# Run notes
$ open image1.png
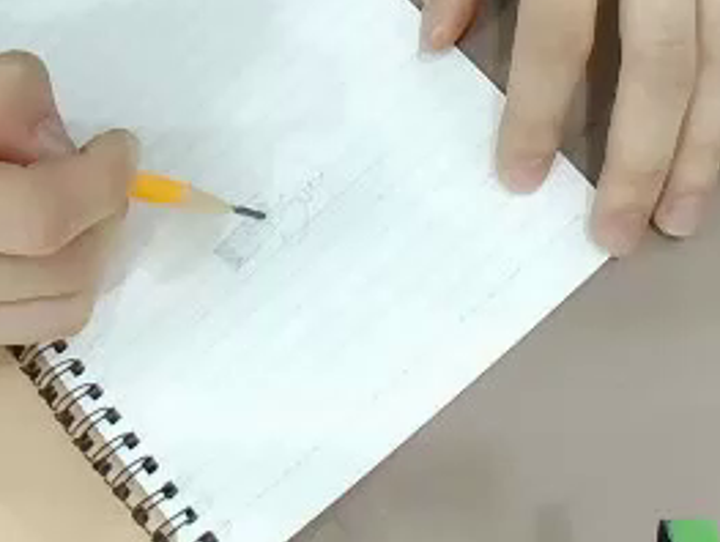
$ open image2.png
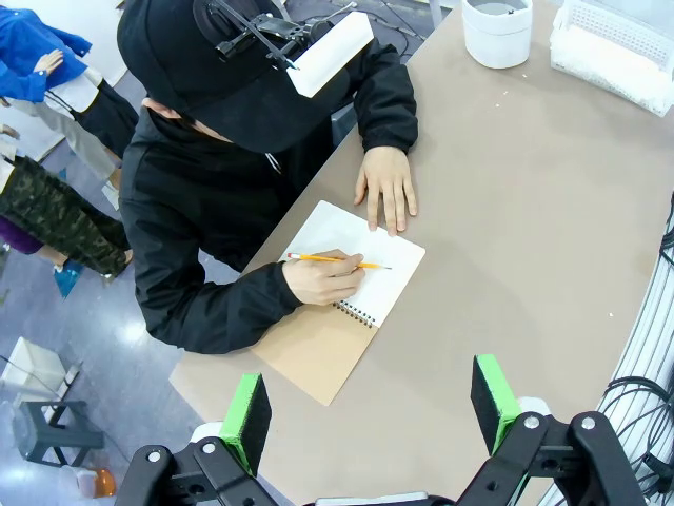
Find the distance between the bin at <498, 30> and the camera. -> Approx. 569 mm
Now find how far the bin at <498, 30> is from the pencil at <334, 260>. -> Approx. 522 mm
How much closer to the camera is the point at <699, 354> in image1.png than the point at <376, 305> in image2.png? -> 328 mm
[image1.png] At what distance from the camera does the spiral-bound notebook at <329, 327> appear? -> Approx. 252 mm
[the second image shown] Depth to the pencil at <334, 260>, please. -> Approx. 536 mm
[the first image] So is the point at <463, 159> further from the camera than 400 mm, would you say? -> No
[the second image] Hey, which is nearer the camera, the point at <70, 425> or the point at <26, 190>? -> The point at <26, 190>
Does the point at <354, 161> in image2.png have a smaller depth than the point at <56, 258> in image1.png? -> No
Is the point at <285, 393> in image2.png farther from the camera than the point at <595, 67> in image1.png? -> Yes
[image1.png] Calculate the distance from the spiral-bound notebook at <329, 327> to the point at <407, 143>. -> Approx. 52 mm
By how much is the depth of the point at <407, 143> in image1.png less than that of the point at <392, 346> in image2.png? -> 282 mm
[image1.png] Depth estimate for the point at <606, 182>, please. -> Approx. 230 mm
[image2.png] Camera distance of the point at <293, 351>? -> Approx. 577 mm
